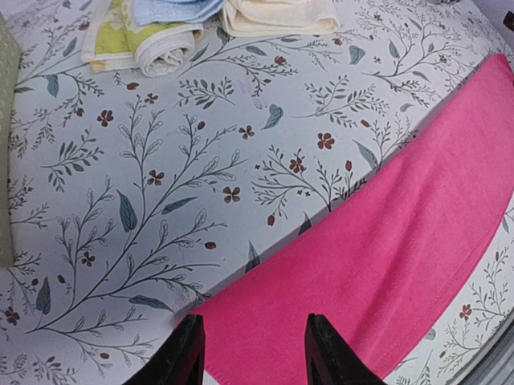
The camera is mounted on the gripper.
Query: Suppose the hot pink towel @ (382,266) and a cup placed at the exact middle of the image trade positions. Which way does the cup travel, right or left?
Result: right
Query: Turned upside down by a half turn, would the image show the hot pink towel @ (382,266) in its right half?
Result: no
